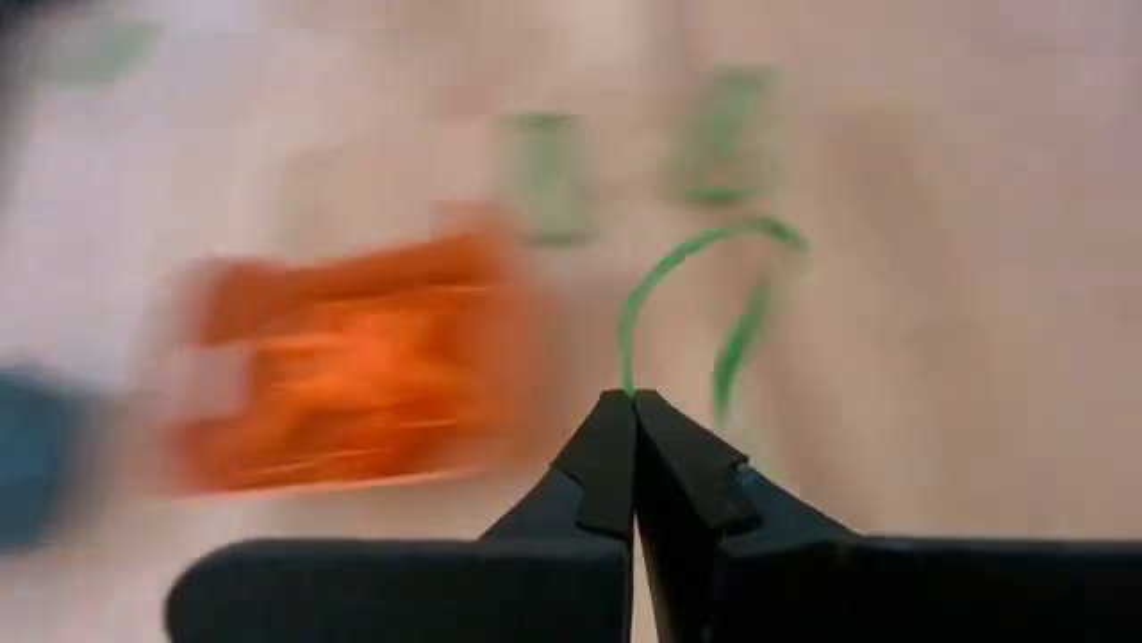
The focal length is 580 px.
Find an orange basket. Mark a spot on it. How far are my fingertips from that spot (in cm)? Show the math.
Where the fingertips would meet: at (629, 428), depth: about 11.0 cm
Orange basket: at (354, 383), depth: about 22.0 cm
Ahead = object depth - fingertip depth = 22.0 - 11.0 = 11.0 cm
Right of the fingertips: about -9.5 cm
Down from the fingertips: about 0.2 cm
Total distance = sqrt(ahead^2 + right^2 + down^2) = sqrt(11.0^2 + (-9.5)^2 + 0.2^2) = 14.5 cm
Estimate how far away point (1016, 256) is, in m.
0.195
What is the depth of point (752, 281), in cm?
22.1
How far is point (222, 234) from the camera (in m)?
0.321
